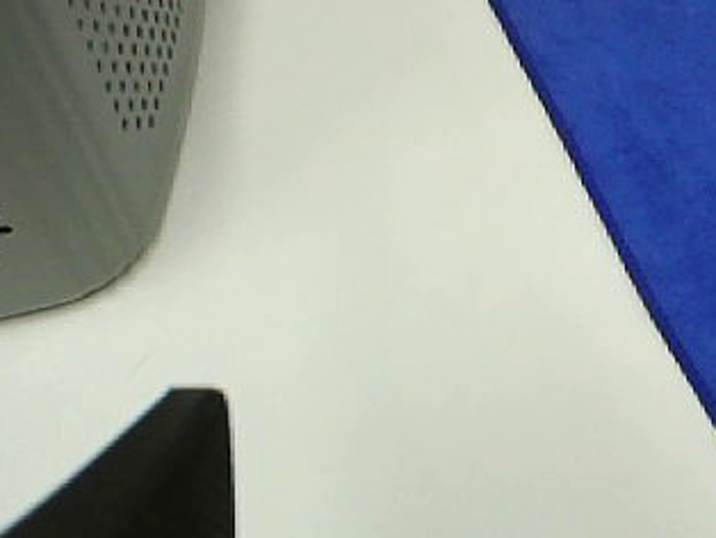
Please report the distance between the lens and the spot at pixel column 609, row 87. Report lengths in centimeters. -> 49.2
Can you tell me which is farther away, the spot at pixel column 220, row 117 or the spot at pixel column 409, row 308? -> spot at pixel column 220, row 117
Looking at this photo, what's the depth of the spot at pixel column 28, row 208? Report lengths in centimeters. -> 42.5
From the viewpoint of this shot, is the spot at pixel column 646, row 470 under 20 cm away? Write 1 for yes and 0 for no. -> 0
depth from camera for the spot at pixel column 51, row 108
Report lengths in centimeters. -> 40.1
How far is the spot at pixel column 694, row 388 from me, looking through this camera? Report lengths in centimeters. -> 40.0
